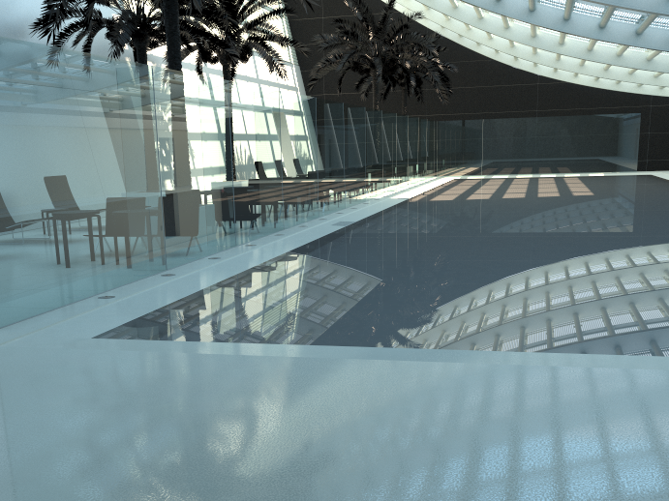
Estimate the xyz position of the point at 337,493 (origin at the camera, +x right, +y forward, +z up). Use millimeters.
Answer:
(16, 3797, -1121)

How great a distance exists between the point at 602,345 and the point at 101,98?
20.4 ft

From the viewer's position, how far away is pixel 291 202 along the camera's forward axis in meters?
17.6

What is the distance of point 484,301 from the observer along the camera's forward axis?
8.89 m

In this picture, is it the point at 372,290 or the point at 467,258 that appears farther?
the point at 467,258

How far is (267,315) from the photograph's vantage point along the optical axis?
8378mm

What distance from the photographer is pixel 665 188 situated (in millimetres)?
28386

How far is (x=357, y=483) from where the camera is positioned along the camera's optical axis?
154 inches

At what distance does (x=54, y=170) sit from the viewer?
8.84 m

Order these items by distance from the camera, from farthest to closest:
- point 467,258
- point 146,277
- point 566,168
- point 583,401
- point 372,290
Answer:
point 566,168, point 467,258, point 146,277, point 372,290, point 583,401

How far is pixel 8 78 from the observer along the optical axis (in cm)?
812

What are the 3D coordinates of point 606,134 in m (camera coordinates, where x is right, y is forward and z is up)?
(12.57, 40.92, 5.23)

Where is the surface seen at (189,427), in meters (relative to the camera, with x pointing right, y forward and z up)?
(-0.84, 4.78, -1.03)

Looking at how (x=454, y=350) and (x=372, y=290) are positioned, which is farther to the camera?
(x=372, y=290)

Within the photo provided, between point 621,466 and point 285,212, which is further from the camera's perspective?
point 285,212

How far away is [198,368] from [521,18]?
20569 millimetres

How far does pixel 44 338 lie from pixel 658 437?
17.3 feet

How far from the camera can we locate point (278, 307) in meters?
8.84

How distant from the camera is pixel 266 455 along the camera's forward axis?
4321 mm

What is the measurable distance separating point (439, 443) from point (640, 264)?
302 inches

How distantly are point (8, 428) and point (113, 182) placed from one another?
18.5 ft

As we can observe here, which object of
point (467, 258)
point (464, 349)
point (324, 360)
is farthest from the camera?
point (467, 258)

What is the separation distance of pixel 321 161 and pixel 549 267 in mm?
9598
